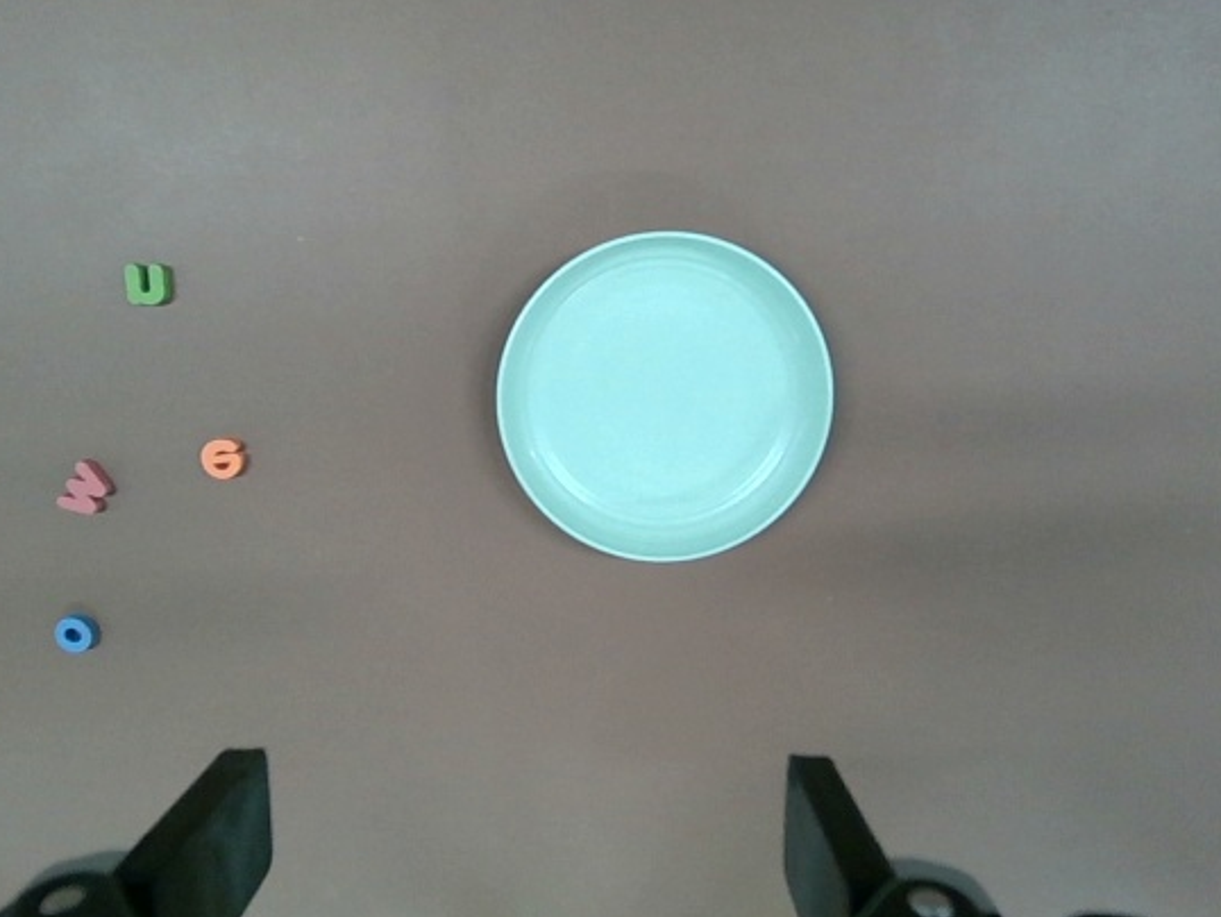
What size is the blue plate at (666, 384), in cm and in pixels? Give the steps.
True size ≈ 19.7 cm
Edges: (498, 397), (831, 397)
Size in the image = 831 − 498 = 333 px
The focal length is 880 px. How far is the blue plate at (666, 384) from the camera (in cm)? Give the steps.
Depth = focal length × true size / size in the image = 880 × 19.7 / 333 = 52.1 cm
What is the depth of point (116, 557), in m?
0.578
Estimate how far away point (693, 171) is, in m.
0.511
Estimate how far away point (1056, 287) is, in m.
0.521
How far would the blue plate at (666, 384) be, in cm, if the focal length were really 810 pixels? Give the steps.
Depth = focal length × true size / size in the image = 810 × 19.7 / 333 = 47.9 cm
